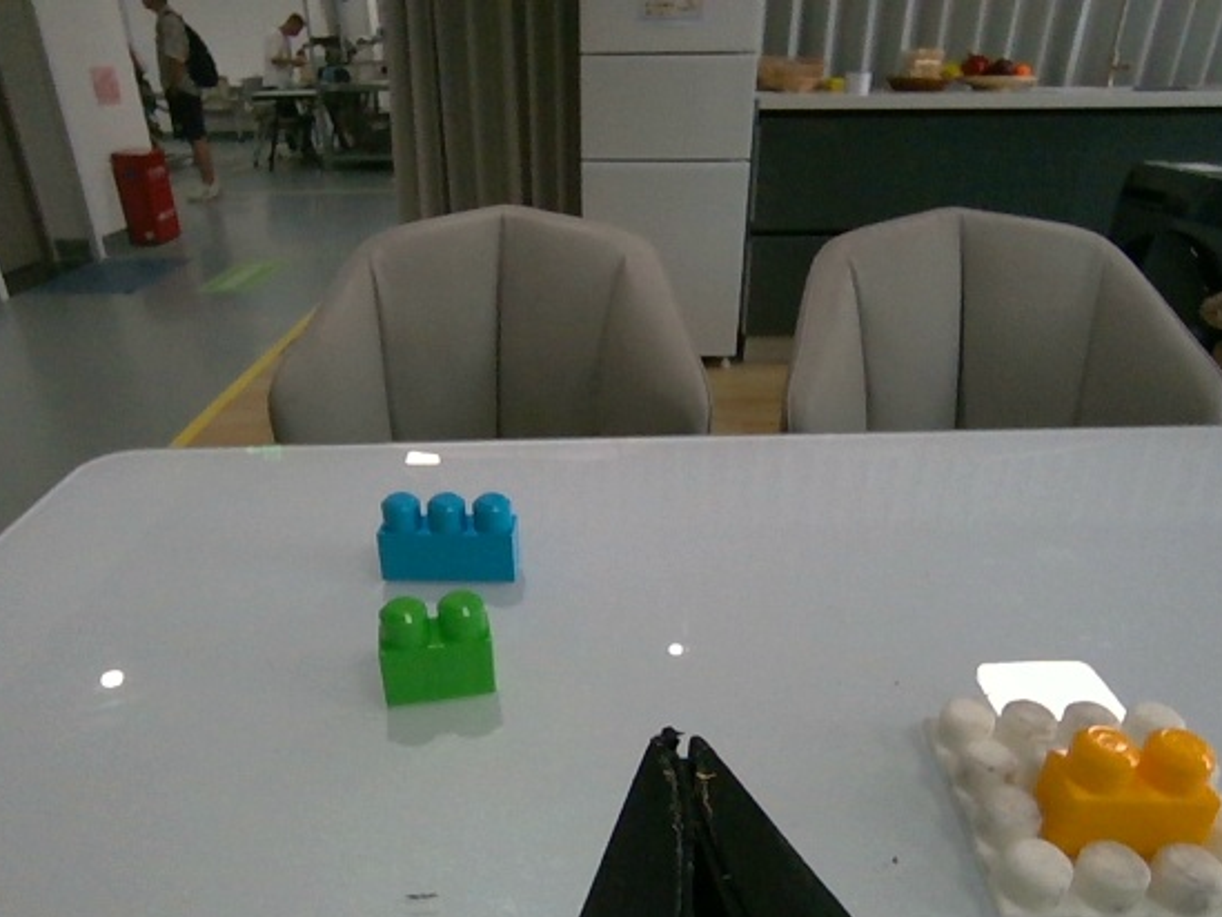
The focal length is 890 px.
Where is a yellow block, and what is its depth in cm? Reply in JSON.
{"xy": [1129, 791], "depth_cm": 37.9}
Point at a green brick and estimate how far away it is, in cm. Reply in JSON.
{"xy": [439, 646], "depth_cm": 49.7}
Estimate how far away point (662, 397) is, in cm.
93.7
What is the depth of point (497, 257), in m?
1.001
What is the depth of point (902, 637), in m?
0.572
